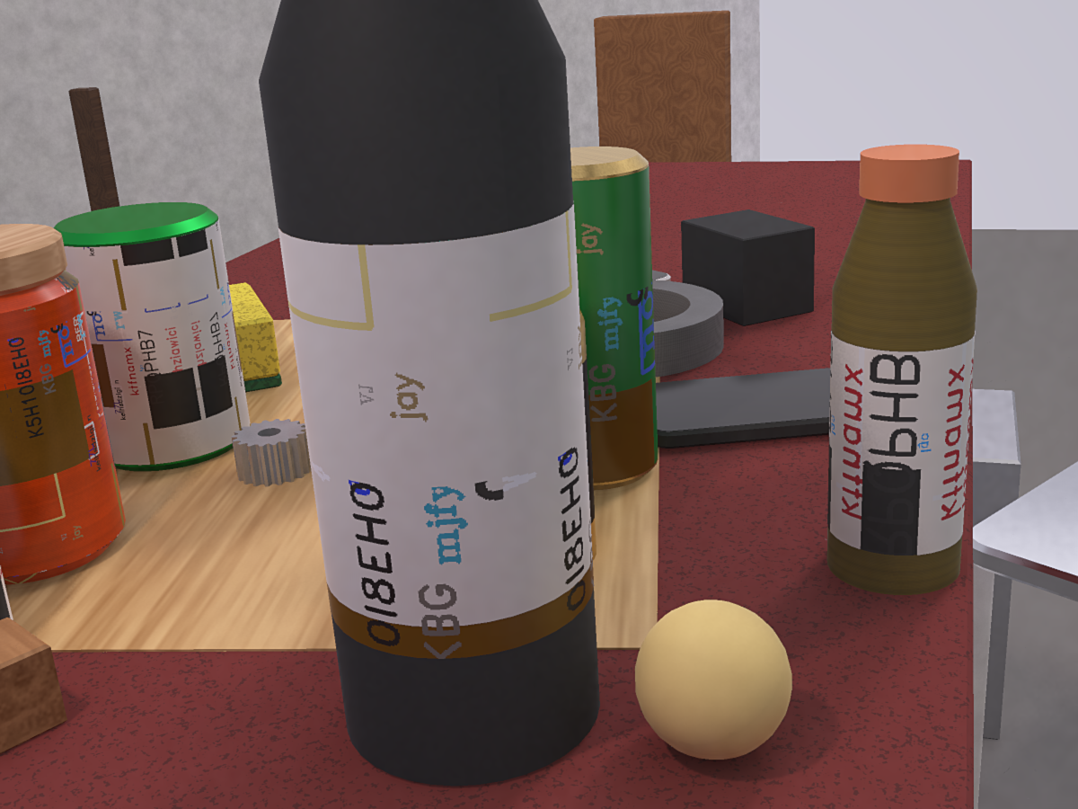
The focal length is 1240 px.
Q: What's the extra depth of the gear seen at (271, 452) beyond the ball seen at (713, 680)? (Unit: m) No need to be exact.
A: My estimate is 0.21 m.
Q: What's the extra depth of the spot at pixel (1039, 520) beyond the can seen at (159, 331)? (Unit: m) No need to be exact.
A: My estimate is 0.88 m.
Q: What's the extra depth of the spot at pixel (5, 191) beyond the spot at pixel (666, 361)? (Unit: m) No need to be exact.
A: My estimate is 3.05 m.
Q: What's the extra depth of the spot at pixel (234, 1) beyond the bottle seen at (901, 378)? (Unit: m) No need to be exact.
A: My estimate is 3.64 m.
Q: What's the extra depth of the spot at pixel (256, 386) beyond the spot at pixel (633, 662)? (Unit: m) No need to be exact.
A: My estimate is 0.27 m.
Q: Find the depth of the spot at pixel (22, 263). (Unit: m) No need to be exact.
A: Estimated at 0.43 m.
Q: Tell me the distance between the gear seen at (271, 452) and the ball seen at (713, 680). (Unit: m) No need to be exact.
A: Around 0.27 m.
